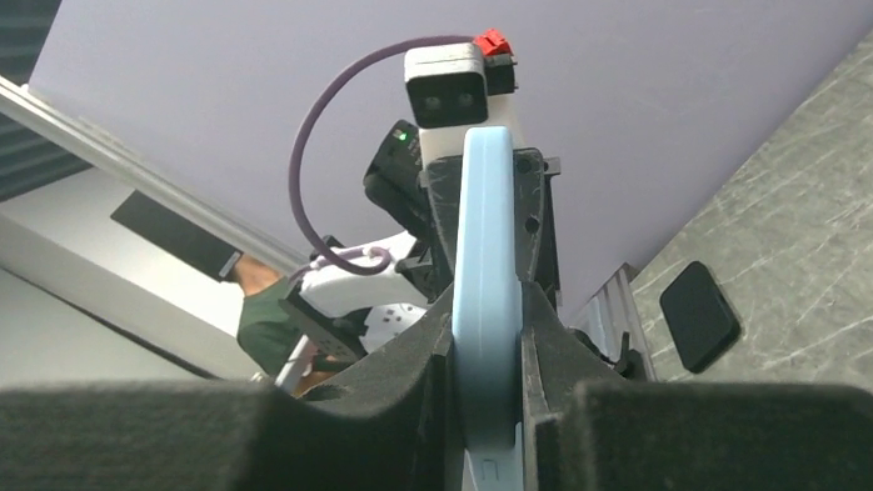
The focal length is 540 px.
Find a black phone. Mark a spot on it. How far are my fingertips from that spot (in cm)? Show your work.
Where the fingertips would meet: at (496, 290), depth ≈ 14.9 cm
Black phone: at (697, 311), depth ≈ 62.1 cm
Ahead = object depth − fingertip depth = 62.1 − 14.9 = 47.2 cm
Right of the fingertips ≈ 21.2 cm
Down from the fingertips ≈ 8.4 cm
Distance = √(ahead² + right² + down²) = √(47.2² + 21.2² + 8.4²) = 52.4 cm
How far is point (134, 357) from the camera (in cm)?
301.1
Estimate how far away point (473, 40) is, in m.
0.299
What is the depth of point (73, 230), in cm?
297.1
